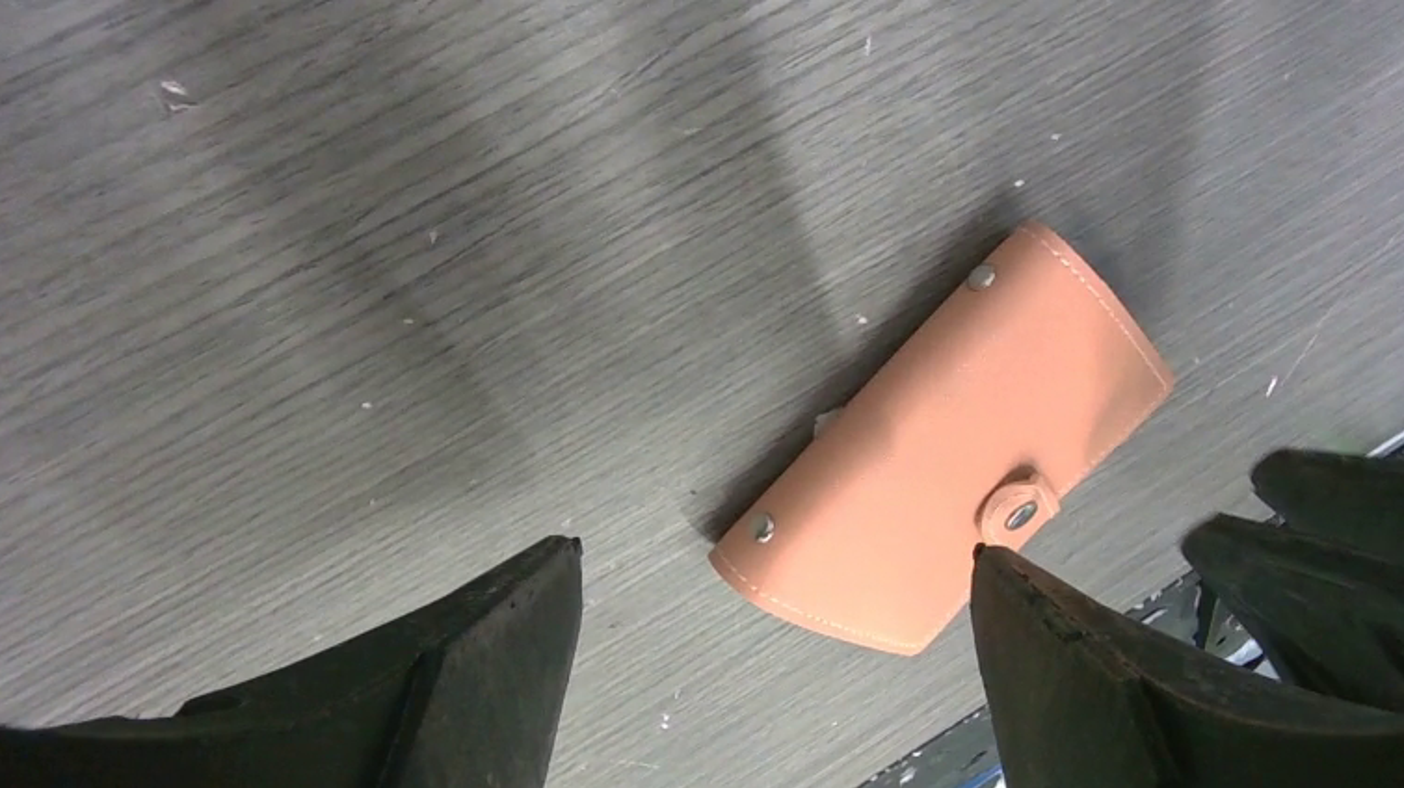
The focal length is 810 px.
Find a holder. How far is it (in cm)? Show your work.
Position in the image: (947, 474)
Opposite edges: (785, 620), (1109, 290)
Size in pixels = √((1109 − 785)² + (620 − 290)²) = 462 px
Actual size ≈ 10.5 cm
Distance from the camera = focal length × actual size ÷ size in pixels = 810 × 10.5 ÷ 462 = 18.4 cm
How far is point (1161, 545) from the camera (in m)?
0.317
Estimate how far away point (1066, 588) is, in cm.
11.2
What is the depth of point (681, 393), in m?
0.166
